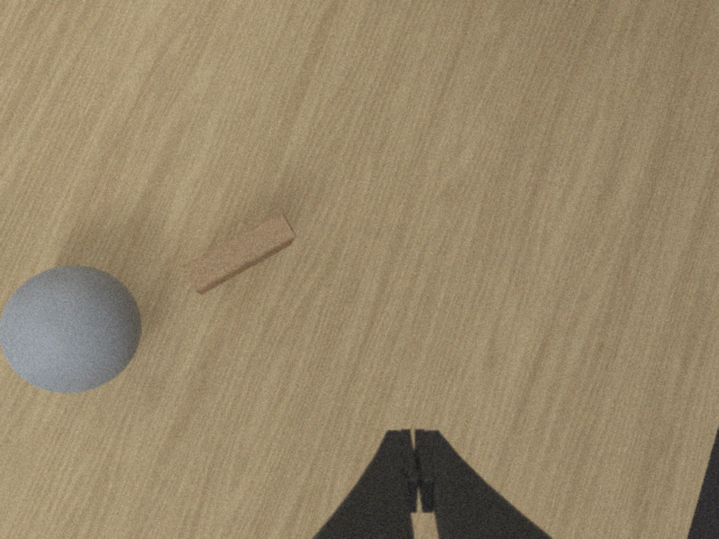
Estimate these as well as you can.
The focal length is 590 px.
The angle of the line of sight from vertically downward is 12°.
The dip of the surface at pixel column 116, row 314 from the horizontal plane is 52°.
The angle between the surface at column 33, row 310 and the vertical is 66°.
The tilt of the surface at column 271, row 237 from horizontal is 0°.
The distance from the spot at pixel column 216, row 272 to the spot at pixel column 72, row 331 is 6 cm.
